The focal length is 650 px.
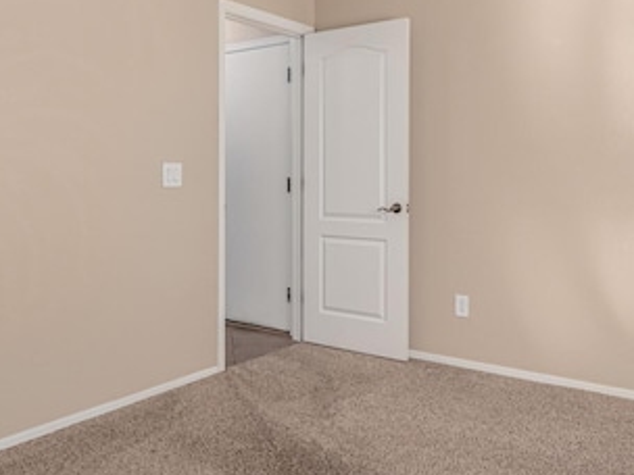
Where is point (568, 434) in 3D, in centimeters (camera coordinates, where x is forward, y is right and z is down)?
(285, 106, 82)

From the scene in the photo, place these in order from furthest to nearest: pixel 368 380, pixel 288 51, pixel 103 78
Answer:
pixel 288 51 → pixel 368 380 → pixel 103 78

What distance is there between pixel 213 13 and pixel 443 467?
2520 millimetres

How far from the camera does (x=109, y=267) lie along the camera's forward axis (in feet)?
10.1

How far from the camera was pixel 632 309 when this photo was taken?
127 inches

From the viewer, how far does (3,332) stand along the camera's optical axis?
105 inches

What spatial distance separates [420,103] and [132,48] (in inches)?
66.3

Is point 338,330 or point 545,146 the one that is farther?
point 338,330

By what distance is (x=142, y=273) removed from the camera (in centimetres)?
324

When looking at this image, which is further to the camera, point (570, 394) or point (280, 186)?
point (280, 186)

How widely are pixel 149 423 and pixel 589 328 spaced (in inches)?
85.9

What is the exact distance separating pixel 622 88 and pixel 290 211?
7.10ft

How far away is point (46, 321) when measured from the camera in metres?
2.83

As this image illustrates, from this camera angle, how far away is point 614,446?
273cm

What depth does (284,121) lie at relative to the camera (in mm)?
4356

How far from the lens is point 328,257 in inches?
164

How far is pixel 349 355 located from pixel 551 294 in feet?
4.13

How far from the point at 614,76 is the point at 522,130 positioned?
0.52 m

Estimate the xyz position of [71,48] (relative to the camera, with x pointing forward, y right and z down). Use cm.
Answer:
(280, -108, -84)

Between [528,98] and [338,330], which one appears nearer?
[528,98]

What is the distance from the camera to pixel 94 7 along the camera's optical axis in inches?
113

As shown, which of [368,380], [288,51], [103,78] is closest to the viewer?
[103,78]

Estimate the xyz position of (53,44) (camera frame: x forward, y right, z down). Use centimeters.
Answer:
(272, -114, -83)
